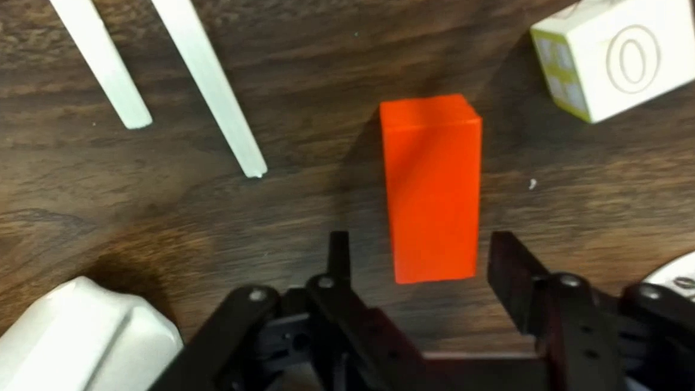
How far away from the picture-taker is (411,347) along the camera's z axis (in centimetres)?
9.3

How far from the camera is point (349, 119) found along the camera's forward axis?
0.159 m

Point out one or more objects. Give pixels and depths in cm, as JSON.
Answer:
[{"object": "plastic cutlery", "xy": [212, 83], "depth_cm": 15.2}, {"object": "small white cube", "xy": [633, 60], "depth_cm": 12.1}, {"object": "red block", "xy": [436, 197], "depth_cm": 13.7}]

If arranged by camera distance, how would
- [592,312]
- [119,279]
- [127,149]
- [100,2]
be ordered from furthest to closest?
[119,279] → [127,149] → [100,2] → [592,312]

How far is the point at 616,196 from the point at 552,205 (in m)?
0.024

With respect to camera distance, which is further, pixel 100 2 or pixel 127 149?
pixel 127 149

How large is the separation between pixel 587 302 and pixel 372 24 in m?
0.104

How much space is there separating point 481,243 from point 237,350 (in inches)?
4.69

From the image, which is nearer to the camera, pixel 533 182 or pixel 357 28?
pixel 357 28

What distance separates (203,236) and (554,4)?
0.155m

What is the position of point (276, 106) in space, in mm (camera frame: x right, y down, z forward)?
(-26, -32, 158)

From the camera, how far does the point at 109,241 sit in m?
0.187

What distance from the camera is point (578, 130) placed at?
159mm

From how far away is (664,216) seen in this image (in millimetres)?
176

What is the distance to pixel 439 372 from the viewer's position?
8.3cm

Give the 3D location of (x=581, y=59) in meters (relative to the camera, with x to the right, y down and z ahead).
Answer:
(0.064, -0.037, 0.121)

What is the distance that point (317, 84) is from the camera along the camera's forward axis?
154mm

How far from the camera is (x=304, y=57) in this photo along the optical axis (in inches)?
5.89
